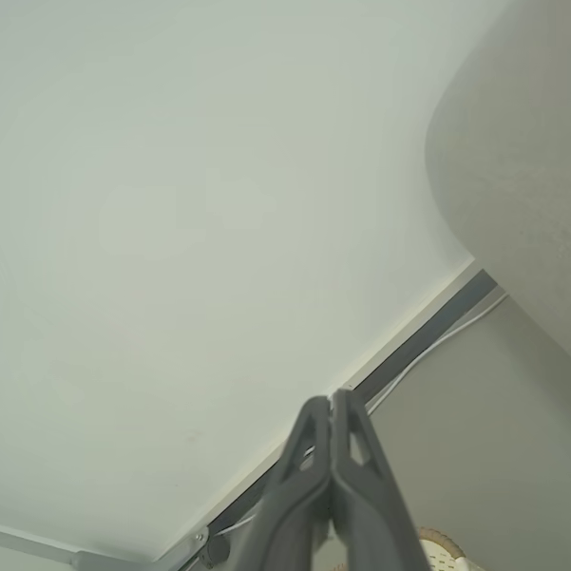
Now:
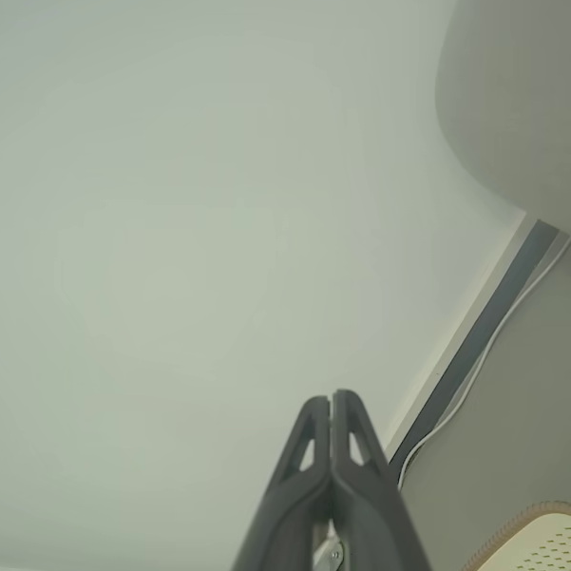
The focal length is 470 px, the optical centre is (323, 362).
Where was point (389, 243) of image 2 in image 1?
[341, 249]
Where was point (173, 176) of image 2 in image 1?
[147, 105]
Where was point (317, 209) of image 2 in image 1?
[284, 192]
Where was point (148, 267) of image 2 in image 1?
[90, 189]
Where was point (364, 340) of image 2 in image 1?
[290, 334]
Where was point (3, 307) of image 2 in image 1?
out of view
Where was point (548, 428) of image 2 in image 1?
[436, 462]
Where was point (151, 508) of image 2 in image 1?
[13, 445]
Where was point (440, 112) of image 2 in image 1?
[430, 141]
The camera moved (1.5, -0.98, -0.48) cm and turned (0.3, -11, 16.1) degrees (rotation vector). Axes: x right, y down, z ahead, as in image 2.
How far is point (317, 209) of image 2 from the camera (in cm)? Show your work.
Match in image 1: (284, 192)
Lens distortion: small
Without the rotation = (284, 192) rotated by (-0.3, 11, -16.1) degrees = (328, 201)
Shift in x = 328 − 317 = 11 px
Pixels from centre = 328 − 323 = 5 px
Depth = (focal length × move right − pixels from centre × move ahead) ÷ shift = (470 × 1.5 − 5 × (-0.48)) ÷ 11 = (705 − (-2.4)) ÷ 11 = 707.4 ÷ 11 = 64.3 cm
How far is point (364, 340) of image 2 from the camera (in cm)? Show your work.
Match in image 1: (290, 334)
Lens distortion: small
Without the rotation = (290, 334) rotated by (-0.3, 11, -16.1) degrees = (373, 334)
Shift in x = 373 − 364 = 9 px, too small to triangulate
Depth by eye ≈ 76.1 cm
